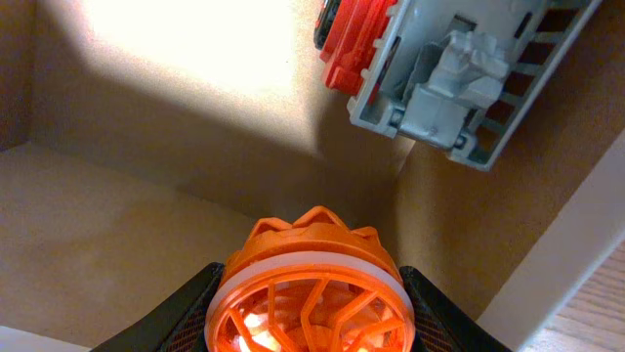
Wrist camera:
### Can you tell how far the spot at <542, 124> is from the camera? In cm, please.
I'd say 8.1 centimeters.

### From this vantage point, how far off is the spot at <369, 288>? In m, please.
Maybe 0.069 meters.

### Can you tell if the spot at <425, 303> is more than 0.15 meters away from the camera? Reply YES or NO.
NO

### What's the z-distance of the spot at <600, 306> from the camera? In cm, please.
Its depth is about 19.7 centimeters.

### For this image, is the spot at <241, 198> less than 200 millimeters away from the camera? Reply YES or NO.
YES

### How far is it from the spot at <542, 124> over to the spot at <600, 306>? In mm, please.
Looks like 194 millimeters.

